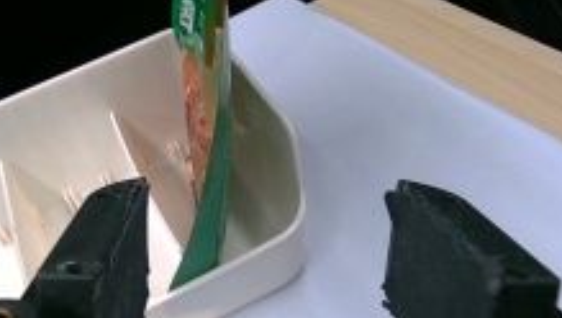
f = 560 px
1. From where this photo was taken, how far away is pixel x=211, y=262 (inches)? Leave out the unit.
9.8
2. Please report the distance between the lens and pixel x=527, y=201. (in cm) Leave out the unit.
32.1
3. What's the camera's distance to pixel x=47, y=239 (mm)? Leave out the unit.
309
